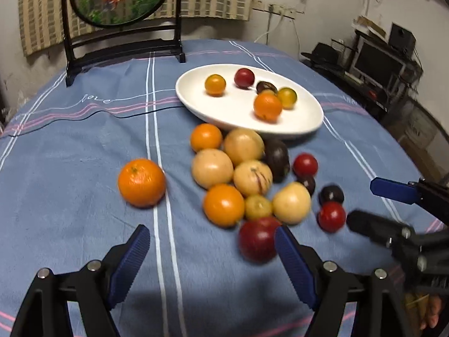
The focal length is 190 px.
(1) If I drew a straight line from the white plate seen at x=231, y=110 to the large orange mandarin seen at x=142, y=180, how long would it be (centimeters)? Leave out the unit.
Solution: 19.7
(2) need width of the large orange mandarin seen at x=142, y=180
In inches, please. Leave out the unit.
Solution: 1.8
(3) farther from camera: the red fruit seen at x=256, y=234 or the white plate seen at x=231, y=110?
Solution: white plate
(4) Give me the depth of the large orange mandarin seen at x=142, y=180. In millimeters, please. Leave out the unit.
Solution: 164
